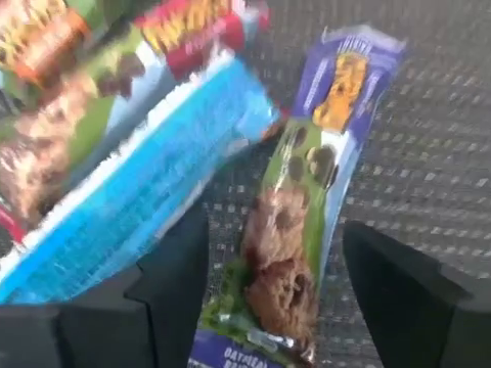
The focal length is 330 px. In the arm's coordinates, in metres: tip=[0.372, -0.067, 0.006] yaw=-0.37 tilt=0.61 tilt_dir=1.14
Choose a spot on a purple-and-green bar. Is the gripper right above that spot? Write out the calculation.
Purple-and-green bar: pixel (307, 194)
Spot straight below the gripper: (282, 239)
Offset right in the image ≈ 0.007 m
Offset up in the image ≈ 0.013 m
Image right, in the arm's axes = (cos(yaw), sin(yaw)) = (cos(-0.37), sin(-0.37)) = (0.932, -0.362)
Image up, in the arm's axes = (-sin(yaw), cos(yaw)) = (0.362, 0.932)
Move = offset right * image right + offset up * image up = 0.007 * (0.932, -0.362) + 0.013 * (0.362, 0.932) = (0.011, 0.010) m
Goal = tip + move = (0.372, -0.067) + (0.011, 0.010) = (0.383, -0.057) m
Distance to move = sqrt(0.011^2 + 0.010^2) = 0.015 m
Lined up (within 0.02 m)? 0.015 < 0.02, so yes
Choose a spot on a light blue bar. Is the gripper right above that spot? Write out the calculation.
Light blue bar: pixel (129, 199)
Spot straight below the gripper: (282, 239)
Offset right in the image ≈ -0.046 m
Offset up in the image ≈ 0.010 m
Image right, in the arm's axes = (cos(yaw), sin(yaw)) = (cos(-0.37), sin(-0.37)) = (0.932, -0.362)
Image up, in the arm's axes = (-sin(yaw), cos(yaw)) = (0.362, 0.932)
Move = offset right * image right + offset up * image up = -0.046 * (0.932, -0.362) + 0.010 * (0.362, 0.932) = (-0.039, 0.026) m
Goal = tip + move = (0.372, -0.067) + (-0.039, 0.026) = (0.333, -0.041) m
Distance to move = sqrt((-0.039)^2 + 0.026^2) = 0.047 m
Lined up (within 0.02 m)? 0.047 >= 0.02, so no
